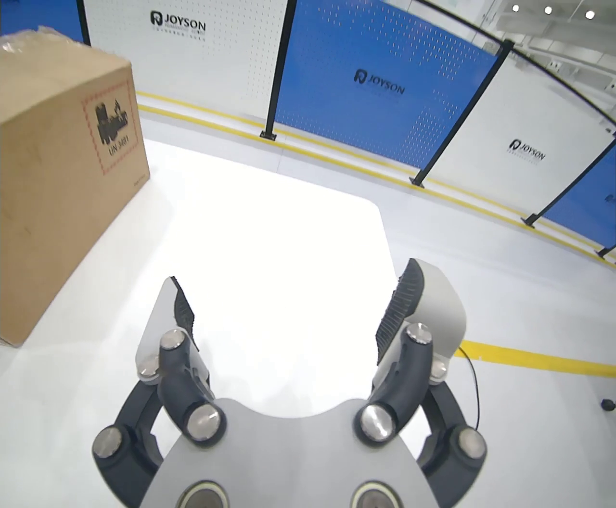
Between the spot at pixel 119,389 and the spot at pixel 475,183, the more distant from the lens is the spot at pixel 475,183.
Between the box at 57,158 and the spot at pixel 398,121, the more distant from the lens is the spot at pixel 398,121.
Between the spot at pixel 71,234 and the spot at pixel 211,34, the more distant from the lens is the spot at pixel 211,34.
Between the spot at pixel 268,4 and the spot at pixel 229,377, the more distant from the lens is the spot at pixel 268,4.
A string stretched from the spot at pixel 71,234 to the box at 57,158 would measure 80 mm.
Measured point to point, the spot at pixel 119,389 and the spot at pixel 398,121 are 2332 mm apart.
